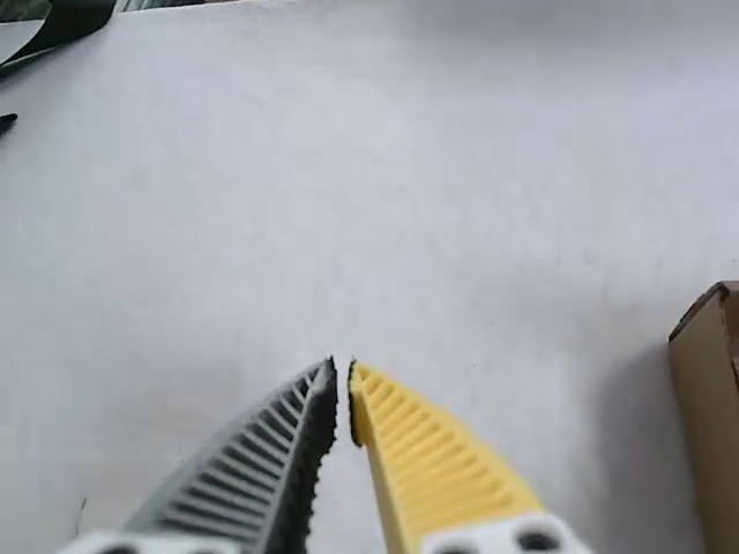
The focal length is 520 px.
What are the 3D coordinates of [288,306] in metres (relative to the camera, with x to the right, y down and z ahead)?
(-0.039, 0.013, 0.254)

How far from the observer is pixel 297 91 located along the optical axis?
319 millimetres

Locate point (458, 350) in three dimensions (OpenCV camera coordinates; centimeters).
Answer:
(4.1, 3.1, 23.1)

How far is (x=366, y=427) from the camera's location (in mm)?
115

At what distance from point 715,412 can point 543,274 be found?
8.9cm

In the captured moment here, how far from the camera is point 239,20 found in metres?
0.360

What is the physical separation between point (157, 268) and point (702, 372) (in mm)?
250

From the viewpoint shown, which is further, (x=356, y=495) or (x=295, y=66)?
(x=295, y=66)

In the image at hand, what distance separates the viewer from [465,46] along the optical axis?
12.37 inches

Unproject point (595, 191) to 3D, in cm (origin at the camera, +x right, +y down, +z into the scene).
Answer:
(11.1, -4.3, 25.5)

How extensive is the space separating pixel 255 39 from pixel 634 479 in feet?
1.079

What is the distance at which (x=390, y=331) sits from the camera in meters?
0.240

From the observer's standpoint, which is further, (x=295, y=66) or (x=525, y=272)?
(x=295, y=66)

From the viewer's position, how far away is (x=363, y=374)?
12.9 cm

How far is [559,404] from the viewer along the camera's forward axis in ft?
0.705

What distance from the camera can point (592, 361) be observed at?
0.220m

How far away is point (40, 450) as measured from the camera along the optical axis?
0.794 ft

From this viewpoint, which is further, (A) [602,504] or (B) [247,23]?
(B) [247,23]

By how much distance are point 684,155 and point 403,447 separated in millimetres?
235

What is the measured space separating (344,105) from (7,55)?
0.269 m

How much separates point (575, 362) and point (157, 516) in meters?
0.185
